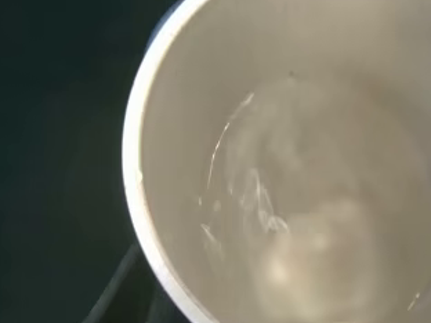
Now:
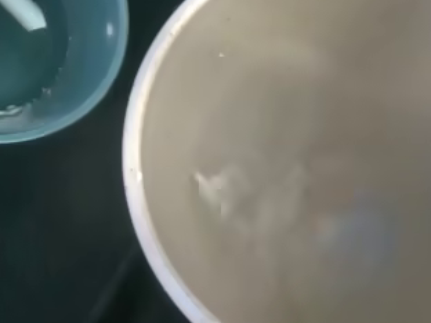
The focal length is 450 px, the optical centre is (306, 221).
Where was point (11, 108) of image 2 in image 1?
out of view
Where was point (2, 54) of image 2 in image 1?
out of view
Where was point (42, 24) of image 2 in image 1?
out of view
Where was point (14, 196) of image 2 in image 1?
out of view
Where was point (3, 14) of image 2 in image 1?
out of view
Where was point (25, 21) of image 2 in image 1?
out of view
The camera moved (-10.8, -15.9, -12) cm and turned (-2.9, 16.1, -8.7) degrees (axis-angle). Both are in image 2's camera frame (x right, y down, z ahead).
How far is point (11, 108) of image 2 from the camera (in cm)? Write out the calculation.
In image 1: out of view, so can't triangulate
Estimated depth ≈ 18.5 cm
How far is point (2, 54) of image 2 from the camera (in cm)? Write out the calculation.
In image 1: out of view, so can't triangulate
Estimated depth ≈ 18.3 cm
